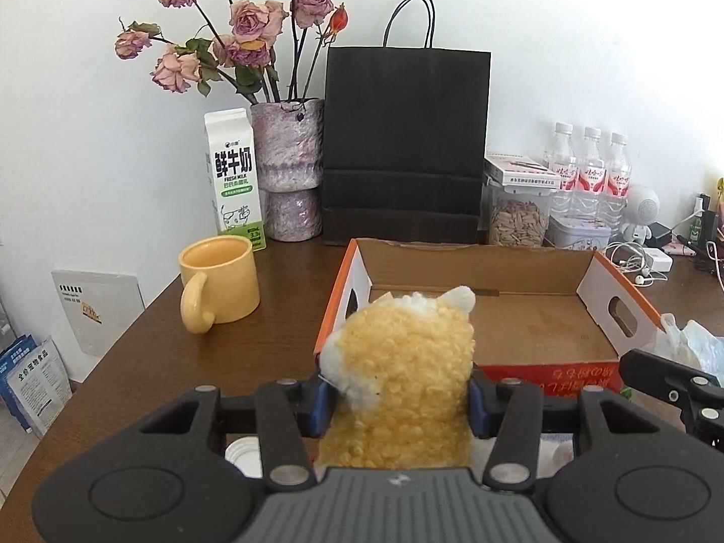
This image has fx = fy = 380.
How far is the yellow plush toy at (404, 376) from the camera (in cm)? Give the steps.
Real size ≈ 4.4 cm
Endpoints: (327, 373), (467, 380)
Apparent size = √((467 - 327)² + (380 - 373)²) = 140 px
Distance = focal length × real size / apparent size = 380 × 4.4 / 140 = 11.9 cm
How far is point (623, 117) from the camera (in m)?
0.606
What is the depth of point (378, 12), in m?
0.548
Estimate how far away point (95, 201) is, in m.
0.711
